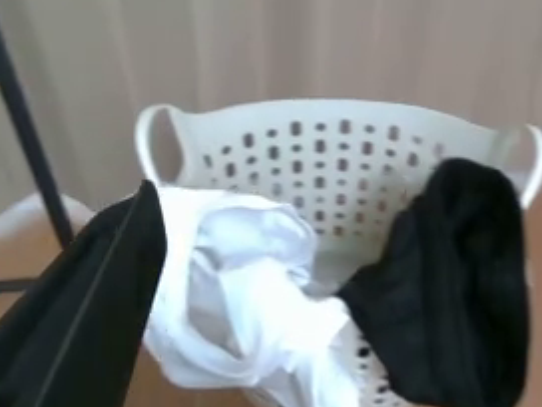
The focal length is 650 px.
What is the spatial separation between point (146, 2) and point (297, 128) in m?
0.291

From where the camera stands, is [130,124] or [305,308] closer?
[305,308]

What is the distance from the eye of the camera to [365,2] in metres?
0.991

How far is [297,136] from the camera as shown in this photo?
0.947 meters

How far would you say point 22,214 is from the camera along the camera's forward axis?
4.049ft

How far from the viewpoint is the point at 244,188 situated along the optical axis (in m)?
0.954

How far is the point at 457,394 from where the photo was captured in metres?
0.572

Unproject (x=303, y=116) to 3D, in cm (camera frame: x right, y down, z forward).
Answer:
(5.0, -12.1, 92.9)

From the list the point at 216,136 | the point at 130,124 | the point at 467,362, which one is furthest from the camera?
the point at 130,124

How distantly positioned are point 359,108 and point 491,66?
319 mm

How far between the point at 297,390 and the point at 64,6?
643 mm

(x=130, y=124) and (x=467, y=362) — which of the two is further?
(x=130, y=124)

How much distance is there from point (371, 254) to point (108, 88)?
1.643 feet

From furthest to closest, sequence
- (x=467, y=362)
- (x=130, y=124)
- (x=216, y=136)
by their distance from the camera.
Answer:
(x=130, y=124), (x=216, y=136), (x=467, y=362)

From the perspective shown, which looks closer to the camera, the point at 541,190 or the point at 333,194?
the point at 333,194

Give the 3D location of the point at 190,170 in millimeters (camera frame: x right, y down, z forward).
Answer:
(-99, -40, 852)

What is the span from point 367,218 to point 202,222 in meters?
0.422

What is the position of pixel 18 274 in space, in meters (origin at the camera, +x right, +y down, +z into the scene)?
(-0.417, 0.121, 1.142)

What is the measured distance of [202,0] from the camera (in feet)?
3.203

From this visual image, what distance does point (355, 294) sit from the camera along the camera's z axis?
65.2cm

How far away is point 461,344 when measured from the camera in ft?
1.848

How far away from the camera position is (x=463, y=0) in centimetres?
100.5

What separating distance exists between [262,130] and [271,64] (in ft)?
0.632
